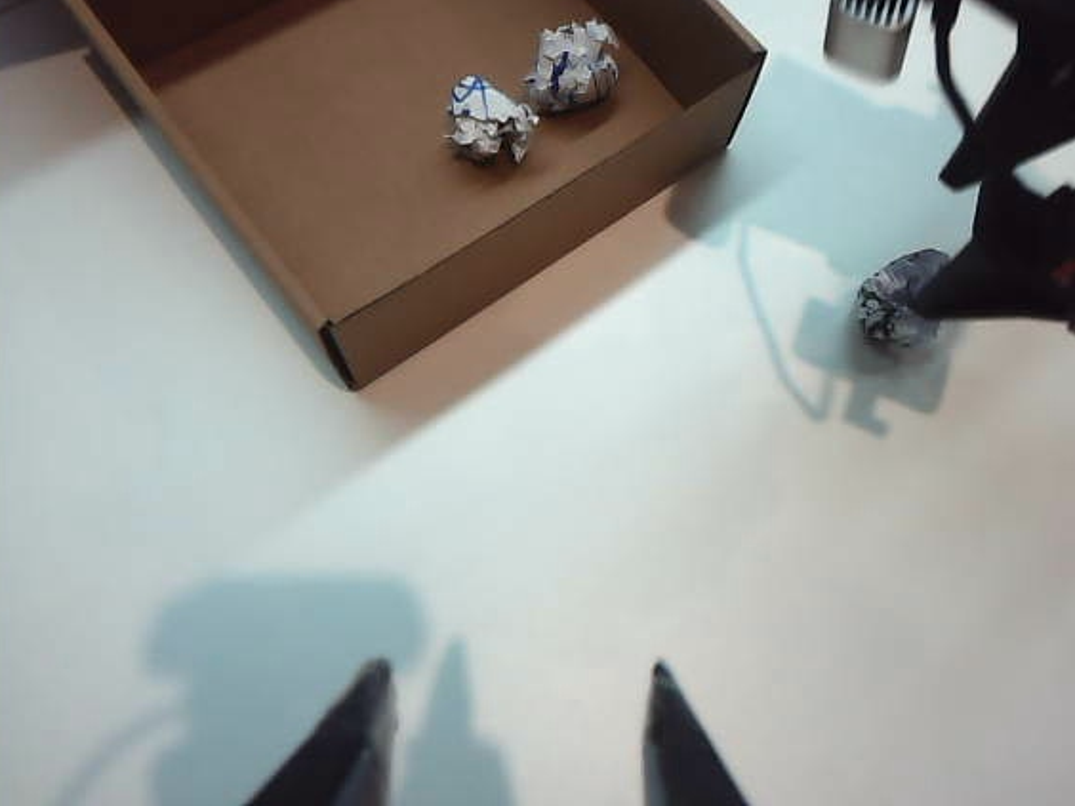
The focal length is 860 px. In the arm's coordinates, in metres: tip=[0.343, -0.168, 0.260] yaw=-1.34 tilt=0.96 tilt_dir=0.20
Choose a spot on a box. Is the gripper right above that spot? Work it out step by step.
Box: pixel (532, 263)
Going straight down, the gripper lands at: (545, 746)
Error right in the picture ≈ -0.015 m
Error up in the picture ≈ 0.178 m
Picture right, in the arm's axes = (cos(yaw), sin(yaw)) = (cos(-1.34), sin(-1.34)) = (0.229, -0.973)
Picture up, in the arm's axes = (-sin(yaw), cos(yaw)) = (0.973, 0.229)
Move = error right · picture right + error up · picture up = -0.015 · (0.229, -0.973) + 0.178 · (0.973, 0.229) = (0.170, 0.055) m
Goal = tip + move = (0.343, -0.168) + (0.170, 0.055) = (0.513, -0.113) m
Length of the move = √(0.170² + 0.055²) = 0.179 m
Lined up (within 0.02 m)? 0.179 ≥ 0.02, so no
